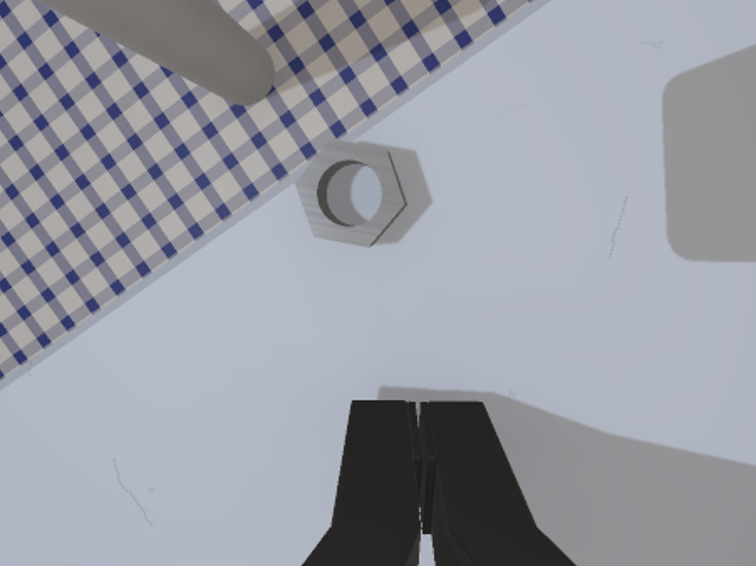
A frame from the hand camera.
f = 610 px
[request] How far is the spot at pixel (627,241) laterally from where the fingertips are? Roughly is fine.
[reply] 4 cm to the right
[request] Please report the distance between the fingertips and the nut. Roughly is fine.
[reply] about 5 cm
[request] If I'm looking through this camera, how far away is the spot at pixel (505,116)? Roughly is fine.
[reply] about 10 cm
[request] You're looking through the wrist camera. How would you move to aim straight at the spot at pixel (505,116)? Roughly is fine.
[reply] 1 cm to the right / 5 cm up
